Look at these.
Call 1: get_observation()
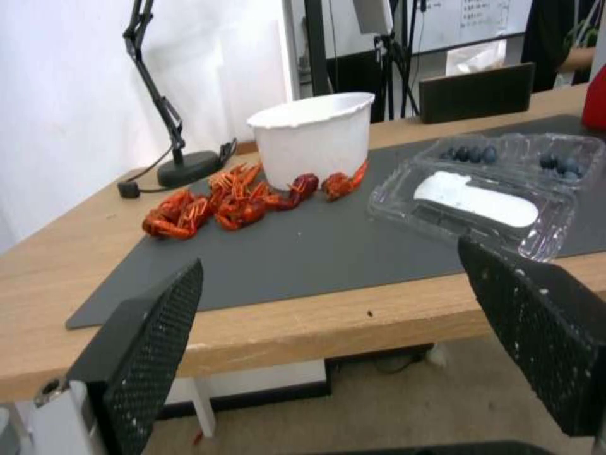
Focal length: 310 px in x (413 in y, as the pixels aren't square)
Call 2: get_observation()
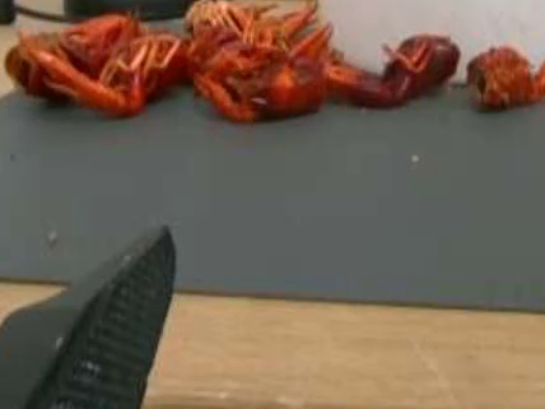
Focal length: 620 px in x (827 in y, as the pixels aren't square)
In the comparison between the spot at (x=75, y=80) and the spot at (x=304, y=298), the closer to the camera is the spot at (x=304, y=298).
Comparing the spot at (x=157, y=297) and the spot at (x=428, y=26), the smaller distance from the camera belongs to the spot at (x=157, y=297).
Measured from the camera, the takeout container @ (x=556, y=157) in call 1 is 37 centimetres away.
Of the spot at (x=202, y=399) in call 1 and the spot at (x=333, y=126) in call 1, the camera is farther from the spot at (x=202, y=399) in call 1.
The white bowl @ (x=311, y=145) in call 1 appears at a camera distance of 46 centimetres.
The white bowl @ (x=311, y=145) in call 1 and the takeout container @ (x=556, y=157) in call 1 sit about 31 centimetres from each other.
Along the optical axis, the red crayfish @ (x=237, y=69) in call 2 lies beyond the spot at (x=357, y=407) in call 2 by 18 centimetres.
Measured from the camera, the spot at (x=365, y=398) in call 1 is 112 centimetres away.
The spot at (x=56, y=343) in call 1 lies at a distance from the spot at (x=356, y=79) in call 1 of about 261 centimetres.
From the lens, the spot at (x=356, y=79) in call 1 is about 258 centimetres away.
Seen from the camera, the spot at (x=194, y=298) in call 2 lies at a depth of 21 centimetres.
